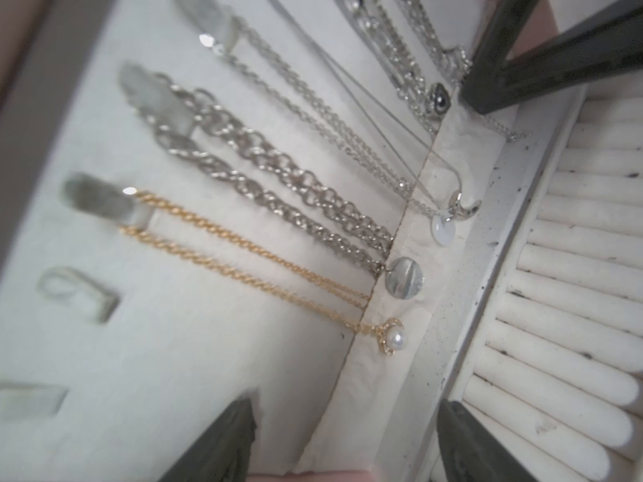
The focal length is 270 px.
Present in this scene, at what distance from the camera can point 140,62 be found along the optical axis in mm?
69

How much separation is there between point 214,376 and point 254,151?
0.223 ft

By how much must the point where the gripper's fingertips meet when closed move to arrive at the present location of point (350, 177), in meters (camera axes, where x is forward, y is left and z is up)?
(0.009, -0.006, 0.077)

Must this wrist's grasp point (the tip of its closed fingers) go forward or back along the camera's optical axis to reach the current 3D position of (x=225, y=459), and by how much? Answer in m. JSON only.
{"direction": "back", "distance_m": 0.022}

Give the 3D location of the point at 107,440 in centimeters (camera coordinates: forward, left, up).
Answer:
(7.8, 6.1, -5.3)

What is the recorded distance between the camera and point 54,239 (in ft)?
0.22

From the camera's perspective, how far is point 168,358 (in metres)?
0.08

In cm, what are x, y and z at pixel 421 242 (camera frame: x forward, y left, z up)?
(12.7, -4.8, -0.1)

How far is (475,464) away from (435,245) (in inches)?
3.40

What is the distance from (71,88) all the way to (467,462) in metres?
0.13

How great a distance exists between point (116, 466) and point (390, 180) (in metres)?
0.13

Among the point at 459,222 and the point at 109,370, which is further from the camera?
the point at 459,222

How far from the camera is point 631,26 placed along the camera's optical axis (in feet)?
0.27

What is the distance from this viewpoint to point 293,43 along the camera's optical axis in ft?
0.28

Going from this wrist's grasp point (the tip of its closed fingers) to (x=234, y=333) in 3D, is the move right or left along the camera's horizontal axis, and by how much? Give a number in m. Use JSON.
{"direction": "left", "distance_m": 0.033}

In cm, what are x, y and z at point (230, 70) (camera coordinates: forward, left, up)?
(7.7, 2.5, 4.3)

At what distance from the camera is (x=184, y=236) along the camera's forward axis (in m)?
0.08

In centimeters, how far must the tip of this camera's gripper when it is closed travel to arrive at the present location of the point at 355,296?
3.9

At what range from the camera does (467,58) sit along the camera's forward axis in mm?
118

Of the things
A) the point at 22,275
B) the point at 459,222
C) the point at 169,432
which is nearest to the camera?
the point at 22,275

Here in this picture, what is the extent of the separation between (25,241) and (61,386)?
35 millimetres

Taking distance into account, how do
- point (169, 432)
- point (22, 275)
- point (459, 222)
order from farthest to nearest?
point (459, 222) → point (169, 432) → point (22, 275)

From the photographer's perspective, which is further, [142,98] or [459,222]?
[459,222]

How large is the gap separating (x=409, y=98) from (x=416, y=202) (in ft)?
0.13

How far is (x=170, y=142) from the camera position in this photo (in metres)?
0.07

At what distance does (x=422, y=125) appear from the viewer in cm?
11.7
